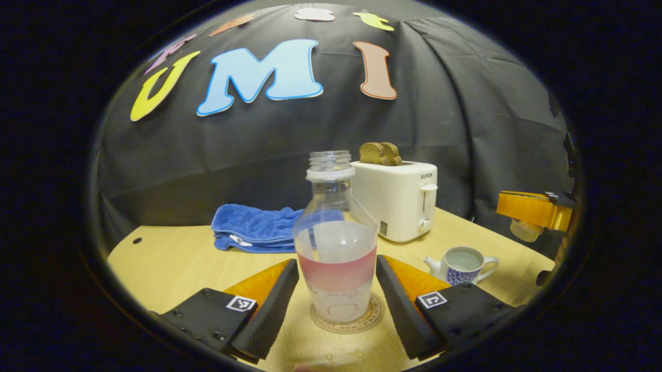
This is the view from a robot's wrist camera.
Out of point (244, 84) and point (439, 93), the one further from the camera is point (439, 93).
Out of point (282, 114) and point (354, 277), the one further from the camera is point (282, 114).
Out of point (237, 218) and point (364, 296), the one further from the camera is point (237, 218).
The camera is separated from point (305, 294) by 8 inches.
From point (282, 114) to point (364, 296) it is 17 inches.
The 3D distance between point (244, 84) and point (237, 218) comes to 16 inches.
